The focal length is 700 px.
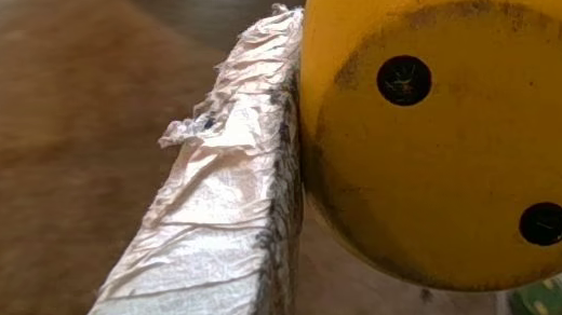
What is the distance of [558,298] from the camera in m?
0.687

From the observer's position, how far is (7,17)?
109.0cm

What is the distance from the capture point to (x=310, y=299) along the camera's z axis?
0.758 metres

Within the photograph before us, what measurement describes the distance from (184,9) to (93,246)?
38.1 centimetres

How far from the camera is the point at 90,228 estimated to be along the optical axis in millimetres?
867

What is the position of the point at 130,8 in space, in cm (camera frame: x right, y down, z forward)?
(-22.0, -22.4, 106.9)

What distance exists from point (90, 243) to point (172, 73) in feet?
0.835

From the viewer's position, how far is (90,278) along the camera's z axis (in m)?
0.828

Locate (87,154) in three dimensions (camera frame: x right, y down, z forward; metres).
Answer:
(-0.236, -0.006, 0.925)

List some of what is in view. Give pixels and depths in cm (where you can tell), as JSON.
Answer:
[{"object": "yellow die", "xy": [473, 101]}, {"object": "green die", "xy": [539, 306], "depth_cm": 68.9}]

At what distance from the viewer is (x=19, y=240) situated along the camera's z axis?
872mm

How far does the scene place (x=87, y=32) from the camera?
1.051 meters

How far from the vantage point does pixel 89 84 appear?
3.252 ft
